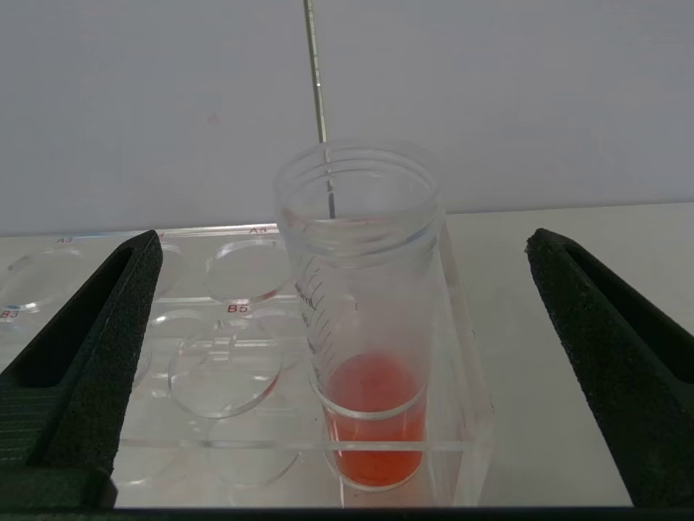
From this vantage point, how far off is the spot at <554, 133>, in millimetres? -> 263 millimetres.
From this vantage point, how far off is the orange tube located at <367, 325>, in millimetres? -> 219 millimetres.
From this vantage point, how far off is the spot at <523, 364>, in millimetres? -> 212 millimetres.
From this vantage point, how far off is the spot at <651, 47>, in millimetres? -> 235 millimetres.
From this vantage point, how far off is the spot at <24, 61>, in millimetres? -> 229 millimetres.
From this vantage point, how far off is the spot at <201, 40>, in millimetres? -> 223 millimetres.
